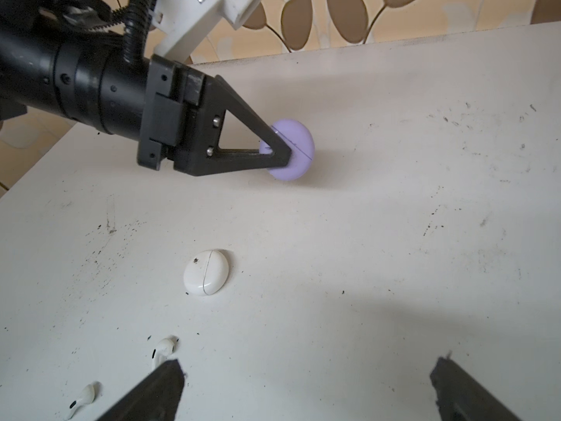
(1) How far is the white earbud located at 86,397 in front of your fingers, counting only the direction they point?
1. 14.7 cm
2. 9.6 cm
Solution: 2
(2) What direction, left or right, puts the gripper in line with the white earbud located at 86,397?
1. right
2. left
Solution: 2
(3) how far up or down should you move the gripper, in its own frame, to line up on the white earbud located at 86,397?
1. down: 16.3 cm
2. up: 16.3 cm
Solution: 1
